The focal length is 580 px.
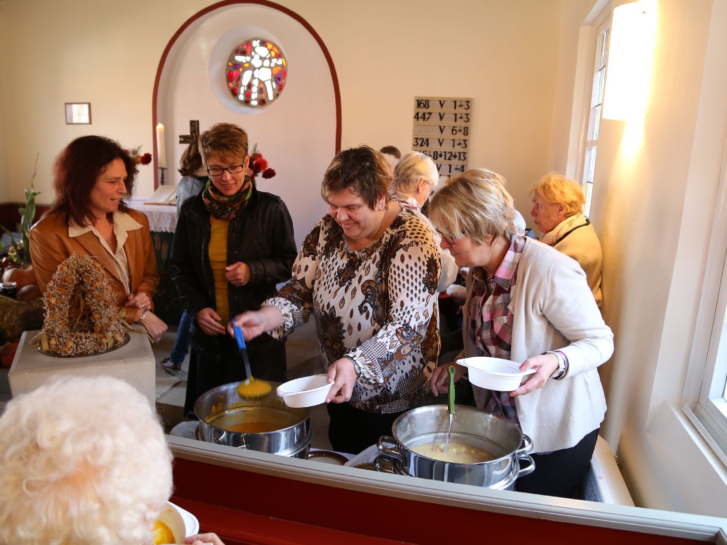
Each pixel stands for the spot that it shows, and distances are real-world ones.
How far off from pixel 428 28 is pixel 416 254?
4798mm

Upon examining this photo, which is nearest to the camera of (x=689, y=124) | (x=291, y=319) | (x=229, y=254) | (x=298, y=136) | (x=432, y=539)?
(x=432, y=539)

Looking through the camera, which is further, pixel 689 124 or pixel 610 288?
pixel 610 288

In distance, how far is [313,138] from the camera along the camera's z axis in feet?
22.0

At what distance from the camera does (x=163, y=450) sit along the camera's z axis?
898mm

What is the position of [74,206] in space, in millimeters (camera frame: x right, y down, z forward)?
(-1063, -244, 2125)

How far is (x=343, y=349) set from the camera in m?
1.92

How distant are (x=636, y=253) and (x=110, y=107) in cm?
668

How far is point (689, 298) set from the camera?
67.0 inches

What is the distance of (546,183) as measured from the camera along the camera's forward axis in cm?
332

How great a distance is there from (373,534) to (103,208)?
157 centimetres

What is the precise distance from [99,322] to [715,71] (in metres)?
1.93

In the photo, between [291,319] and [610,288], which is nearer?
[291,319]

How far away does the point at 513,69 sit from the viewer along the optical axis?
578cm

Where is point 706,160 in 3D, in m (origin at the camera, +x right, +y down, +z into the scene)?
(0.96, -0.32, 1.64)

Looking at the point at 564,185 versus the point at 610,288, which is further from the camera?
the point at 564,185

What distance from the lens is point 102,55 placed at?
700cm

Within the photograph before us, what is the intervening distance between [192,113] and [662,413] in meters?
6.50

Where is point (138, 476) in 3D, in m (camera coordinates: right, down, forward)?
(-0.32, 0.29, 0.83)

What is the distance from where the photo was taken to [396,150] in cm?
553

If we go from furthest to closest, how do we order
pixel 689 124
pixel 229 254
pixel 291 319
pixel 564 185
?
pixel 564 185 → pixel 229 254 → pixel 291 319 → pixel 689 124

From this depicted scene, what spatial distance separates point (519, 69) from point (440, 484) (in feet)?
17.5

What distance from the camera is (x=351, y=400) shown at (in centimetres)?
193
